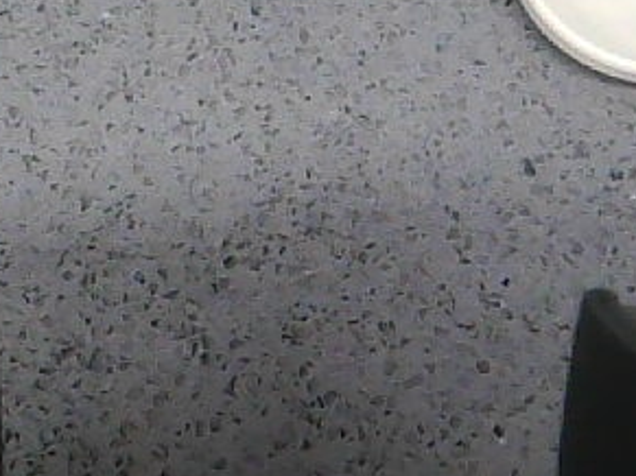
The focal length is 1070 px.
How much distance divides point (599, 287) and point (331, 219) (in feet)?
0.20

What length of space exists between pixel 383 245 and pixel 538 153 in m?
0.04

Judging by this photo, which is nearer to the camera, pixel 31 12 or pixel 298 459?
pixel 298 459

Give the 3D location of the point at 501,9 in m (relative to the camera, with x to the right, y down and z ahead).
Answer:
(0.045, -0.056, 0.261)

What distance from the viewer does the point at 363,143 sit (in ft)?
0.82

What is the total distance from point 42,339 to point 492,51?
12.4 cm

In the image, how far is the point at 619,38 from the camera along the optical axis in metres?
0.26

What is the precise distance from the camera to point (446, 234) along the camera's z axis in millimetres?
245

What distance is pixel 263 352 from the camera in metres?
0.23

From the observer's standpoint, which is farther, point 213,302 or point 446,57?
point 446,57

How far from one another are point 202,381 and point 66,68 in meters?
0.08

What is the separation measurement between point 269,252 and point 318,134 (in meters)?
0.03

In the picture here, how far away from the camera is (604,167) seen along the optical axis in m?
0.25

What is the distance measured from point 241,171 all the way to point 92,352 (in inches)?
2.04

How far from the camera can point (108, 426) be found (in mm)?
228

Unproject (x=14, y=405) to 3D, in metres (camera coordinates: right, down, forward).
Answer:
(-0.063, 0.035, 0.227)

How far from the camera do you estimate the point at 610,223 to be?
0.818 feet

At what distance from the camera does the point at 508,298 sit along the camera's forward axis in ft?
0.80

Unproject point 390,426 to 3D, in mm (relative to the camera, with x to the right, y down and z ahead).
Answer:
(15, 40, 233)

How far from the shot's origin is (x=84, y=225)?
239mm
